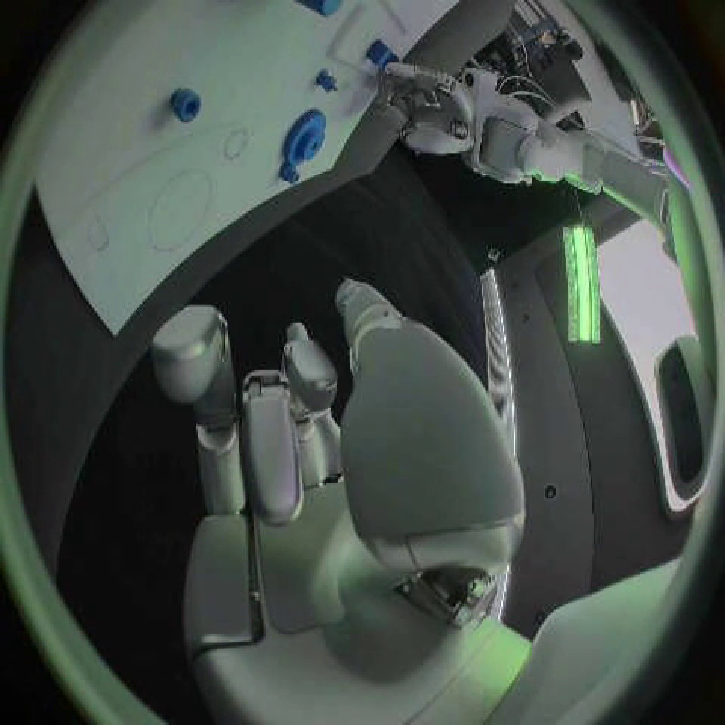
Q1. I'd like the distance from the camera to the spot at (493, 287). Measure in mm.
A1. It's 2039 mm away.

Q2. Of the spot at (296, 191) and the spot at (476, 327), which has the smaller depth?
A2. The spot at (296, 191) is in front.

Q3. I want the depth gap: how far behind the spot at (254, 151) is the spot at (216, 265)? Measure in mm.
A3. by 95 mm

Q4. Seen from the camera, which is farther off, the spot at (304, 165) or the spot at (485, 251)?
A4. The spot at (485, 251) is the more distant one.

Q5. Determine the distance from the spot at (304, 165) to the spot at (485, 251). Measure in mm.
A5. Best guess: 2649 mm.

